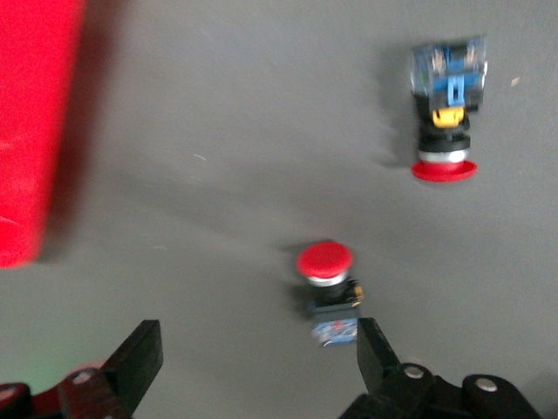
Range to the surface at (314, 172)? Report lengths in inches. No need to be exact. approx. 9 inches
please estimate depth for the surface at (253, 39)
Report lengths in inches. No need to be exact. approx. 8 inches
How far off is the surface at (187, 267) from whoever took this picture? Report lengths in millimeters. approx. 273 millimeters
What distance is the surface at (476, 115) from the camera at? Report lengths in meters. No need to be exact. approx. 0.21 meters
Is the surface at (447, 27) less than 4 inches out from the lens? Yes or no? no
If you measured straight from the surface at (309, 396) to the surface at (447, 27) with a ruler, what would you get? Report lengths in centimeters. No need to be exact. approx. 32 centimeters
